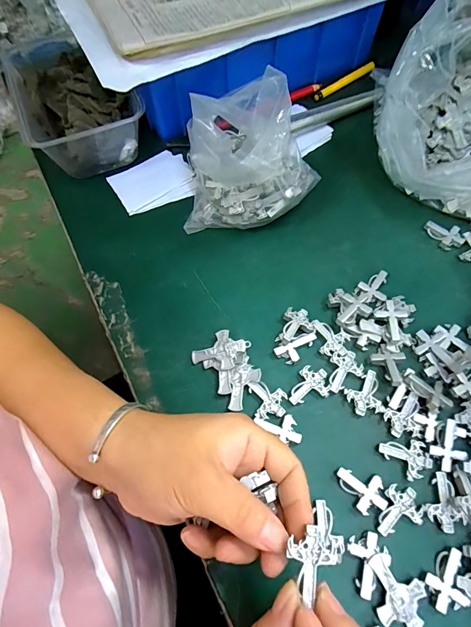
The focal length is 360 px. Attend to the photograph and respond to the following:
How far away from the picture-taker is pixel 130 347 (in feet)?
0.968

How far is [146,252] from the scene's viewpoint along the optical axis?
0.337 m

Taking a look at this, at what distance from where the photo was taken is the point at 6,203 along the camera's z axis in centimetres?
145.5

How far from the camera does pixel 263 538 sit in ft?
0.599

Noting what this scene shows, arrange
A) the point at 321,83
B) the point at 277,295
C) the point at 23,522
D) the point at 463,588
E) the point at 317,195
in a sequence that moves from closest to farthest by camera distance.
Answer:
the point at 23,522
the point at 463,588
the point at 277,295
the point at 317,195
the point at 321,83

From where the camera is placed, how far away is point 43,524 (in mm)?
190

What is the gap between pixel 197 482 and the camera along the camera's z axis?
176mm

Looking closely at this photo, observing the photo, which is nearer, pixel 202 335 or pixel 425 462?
pixel 425 462

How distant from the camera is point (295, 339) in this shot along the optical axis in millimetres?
285

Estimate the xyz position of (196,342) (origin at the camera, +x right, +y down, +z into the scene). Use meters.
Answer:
(-0.032, 0.023, 0.296)

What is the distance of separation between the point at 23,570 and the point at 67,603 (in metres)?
0.036

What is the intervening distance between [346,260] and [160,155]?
8.86 inches

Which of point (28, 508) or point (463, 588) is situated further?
point (463, 588)

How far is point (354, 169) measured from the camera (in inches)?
14.72

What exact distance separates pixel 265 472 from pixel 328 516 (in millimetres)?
65

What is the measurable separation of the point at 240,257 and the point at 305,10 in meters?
0.225

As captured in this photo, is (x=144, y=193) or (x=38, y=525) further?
(x=144, y=193)

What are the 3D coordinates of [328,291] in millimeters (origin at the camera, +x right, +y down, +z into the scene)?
(79, -19, 309)

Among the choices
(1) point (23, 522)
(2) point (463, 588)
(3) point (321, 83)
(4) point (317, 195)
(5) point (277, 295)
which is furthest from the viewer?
(3) point (321, 83)

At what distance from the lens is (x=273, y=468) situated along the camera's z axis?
0.677ft

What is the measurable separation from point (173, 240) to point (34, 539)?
9.75 inches

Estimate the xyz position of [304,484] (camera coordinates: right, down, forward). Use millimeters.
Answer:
(38, 95, 202)

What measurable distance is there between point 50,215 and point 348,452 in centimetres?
138.5
